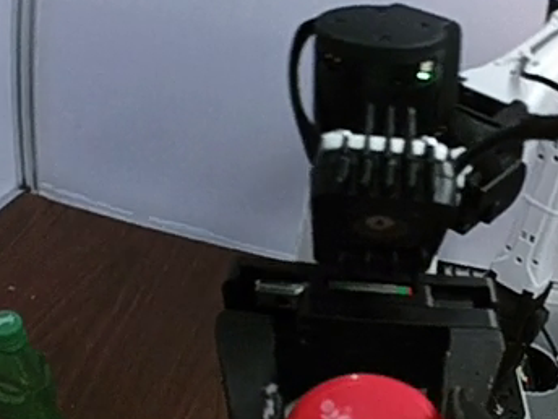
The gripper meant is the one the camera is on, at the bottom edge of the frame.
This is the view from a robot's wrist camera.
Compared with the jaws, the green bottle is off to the left.
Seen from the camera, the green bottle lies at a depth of 0.352 m.
